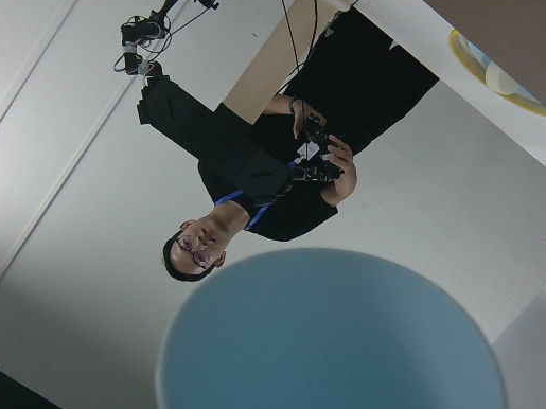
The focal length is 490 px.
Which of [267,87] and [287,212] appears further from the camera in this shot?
[287,212]

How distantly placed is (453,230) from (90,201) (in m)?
1.950

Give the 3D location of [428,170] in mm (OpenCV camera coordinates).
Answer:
(823, -182, 2592)

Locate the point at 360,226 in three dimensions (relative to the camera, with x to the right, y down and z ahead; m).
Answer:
(0.475, 0.117, 2.651)

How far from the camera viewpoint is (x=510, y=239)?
266.7 cm

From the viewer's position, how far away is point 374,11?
1.183m

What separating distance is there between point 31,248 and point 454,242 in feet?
7.531

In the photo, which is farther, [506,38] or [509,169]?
[509,169]

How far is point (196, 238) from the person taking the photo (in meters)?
1.672

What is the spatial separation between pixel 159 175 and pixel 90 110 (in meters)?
0.473

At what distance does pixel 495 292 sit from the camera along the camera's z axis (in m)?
2.729

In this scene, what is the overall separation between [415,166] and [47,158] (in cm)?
192.5

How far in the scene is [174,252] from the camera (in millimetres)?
1684

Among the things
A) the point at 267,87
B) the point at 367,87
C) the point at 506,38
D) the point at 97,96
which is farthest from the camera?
the point at 97,96

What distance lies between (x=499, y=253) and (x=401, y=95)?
1.349m

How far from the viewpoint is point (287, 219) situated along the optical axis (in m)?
1.808

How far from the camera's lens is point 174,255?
1.683m

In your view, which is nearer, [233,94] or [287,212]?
[233,94]

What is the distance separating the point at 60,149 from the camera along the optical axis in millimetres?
2560

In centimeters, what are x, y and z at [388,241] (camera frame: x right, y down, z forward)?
(62.8, 19.9, 266.9)

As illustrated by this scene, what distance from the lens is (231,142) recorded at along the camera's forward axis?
1239mm

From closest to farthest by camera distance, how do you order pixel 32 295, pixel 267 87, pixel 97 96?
1. pixel 267 87
2. pixel 97 96
3. pixel 32 295

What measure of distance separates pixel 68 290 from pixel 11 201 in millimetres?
566
